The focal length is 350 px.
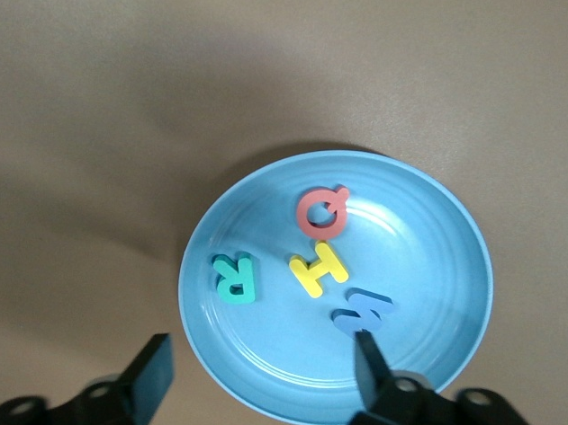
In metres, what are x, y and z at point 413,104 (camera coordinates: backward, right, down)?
(-0.206, 0.077, -0.064)

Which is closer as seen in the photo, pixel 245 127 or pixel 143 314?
pixel 245 127

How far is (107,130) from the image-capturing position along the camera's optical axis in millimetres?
218

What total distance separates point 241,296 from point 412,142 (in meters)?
0.148

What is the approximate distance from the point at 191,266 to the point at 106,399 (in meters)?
0.118

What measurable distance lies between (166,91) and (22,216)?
0.442 feet

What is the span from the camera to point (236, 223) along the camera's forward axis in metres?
0.222

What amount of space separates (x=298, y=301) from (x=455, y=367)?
0.111 meters

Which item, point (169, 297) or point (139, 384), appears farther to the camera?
point (169, 297)

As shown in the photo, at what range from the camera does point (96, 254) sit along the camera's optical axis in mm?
242

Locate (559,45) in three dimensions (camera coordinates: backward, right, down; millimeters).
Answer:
(-194, 155, -94)

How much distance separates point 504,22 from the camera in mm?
192

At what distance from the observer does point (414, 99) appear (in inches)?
8.07

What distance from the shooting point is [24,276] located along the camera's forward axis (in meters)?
0.249

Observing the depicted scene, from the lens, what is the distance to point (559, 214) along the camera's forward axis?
0.722ft

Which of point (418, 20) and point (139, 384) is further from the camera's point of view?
point (418, 20)

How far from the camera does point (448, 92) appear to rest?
0.203 metres

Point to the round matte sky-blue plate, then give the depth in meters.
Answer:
(266, 374), 0.253 meters
